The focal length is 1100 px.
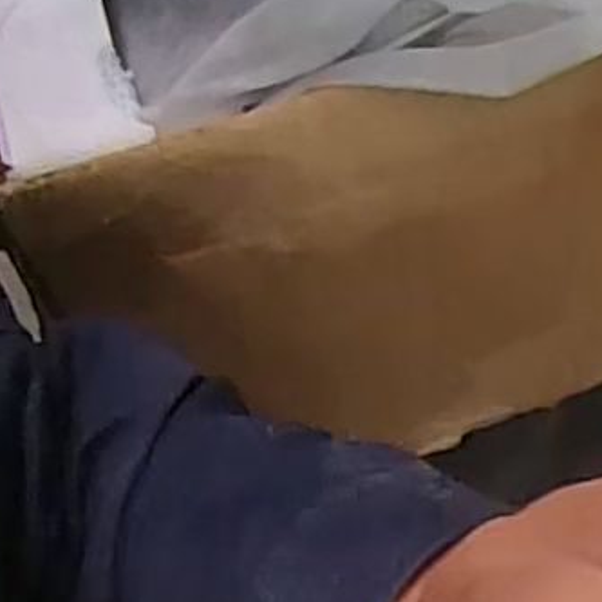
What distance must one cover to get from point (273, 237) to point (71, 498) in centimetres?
15.5

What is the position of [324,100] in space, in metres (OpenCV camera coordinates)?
(0.009, -0.078, 0.432)

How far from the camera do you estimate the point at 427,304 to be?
495 millimetres

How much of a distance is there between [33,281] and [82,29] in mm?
111

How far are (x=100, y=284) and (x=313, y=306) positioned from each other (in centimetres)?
9.3

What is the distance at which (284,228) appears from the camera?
45.8 cm

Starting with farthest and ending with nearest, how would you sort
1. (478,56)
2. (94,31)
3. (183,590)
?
(94,31) > (478,56) > (183,590)

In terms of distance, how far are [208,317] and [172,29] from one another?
0.130 meters

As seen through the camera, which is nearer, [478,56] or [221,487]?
[221,487]

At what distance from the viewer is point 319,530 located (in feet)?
0.958

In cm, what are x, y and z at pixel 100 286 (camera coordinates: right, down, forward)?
(-8.3, -0.6, 45.7)

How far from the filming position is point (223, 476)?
329 millimetres

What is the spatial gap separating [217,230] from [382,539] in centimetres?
20.6

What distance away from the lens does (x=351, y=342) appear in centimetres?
49.6

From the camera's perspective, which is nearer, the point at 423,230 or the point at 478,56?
the point at 478,56

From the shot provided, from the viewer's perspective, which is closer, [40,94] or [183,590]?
[183,590]

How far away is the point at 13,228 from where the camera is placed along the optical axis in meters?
0.432

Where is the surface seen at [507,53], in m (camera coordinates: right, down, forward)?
(0.077, -0.093, 0.414)

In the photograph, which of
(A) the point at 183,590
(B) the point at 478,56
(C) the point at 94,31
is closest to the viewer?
(A) the point at 183,590

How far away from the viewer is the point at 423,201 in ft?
1.528

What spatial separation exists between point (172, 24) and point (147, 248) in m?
0.113

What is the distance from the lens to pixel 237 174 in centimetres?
43.7

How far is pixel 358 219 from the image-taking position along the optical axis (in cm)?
46.4
